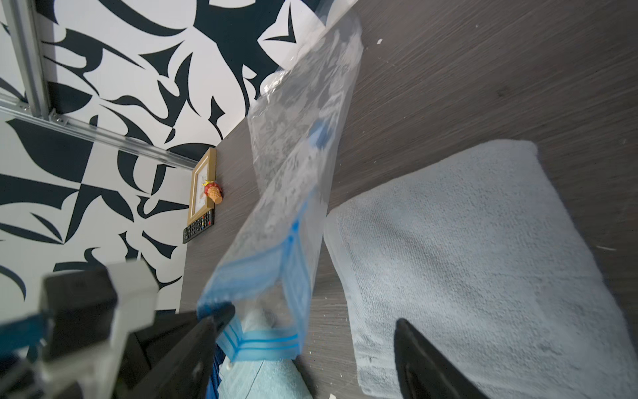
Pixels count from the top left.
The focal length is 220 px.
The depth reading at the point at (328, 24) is 0.43 m.
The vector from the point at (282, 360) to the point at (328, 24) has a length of 0.53 m.
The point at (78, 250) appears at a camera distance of 0.61 m.
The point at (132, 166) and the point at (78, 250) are 0.27 m apart.
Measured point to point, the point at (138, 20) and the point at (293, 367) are 0.62 m apart.
